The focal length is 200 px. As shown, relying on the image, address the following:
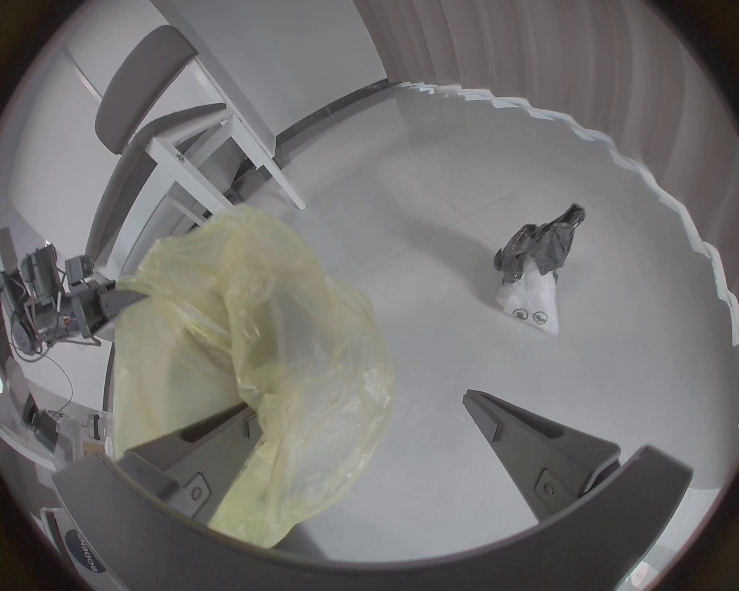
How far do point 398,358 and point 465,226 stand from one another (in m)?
0.31

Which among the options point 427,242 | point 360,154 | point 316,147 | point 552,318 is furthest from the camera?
point 316,147

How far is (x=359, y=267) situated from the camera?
18.00 inches

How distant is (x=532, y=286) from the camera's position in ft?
0.76

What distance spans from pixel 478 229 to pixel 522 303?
0.20 m

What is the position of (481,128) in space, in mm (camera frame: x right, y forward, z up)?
(420, 545, 626)

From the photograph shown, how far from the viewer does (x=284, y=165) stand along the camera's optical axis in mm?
1073

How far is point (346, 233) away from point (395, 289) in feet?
0.77

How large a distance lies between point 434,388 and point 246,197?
142.3cm

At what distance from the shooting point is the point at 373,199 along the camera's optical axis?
1.817 ft

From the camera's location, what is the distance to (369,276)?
43.5 cm

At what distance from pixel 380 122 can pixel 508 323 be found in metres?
1.16

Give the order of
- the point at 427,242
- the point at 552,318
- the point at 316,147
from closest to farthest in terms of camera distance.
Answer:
the point at 552,318 < the point at 427,242 < the point at 316,147

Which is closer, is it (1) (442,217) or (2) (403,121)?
(1) (442,217)

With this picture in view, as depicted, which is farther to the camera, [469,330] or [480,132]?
[480,132]

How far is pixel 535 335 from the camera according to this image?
26.3 centimetres

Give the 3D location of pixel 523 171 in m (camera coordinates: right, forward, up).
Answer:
(0.418, 0.399, 0.339)

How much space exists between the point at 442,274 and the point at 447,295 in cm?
4.5

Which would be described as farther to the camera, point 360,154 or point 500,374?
point 360,154

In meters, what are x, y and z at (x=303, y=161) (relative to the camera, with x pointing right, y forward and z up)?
(-0.366, 0.956, 0.756)

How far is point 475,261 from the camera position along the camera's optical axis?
1.170 ft

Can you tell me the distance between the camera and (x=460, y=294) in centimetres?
34.3

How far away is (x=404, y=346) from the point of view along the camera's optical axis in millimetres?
342
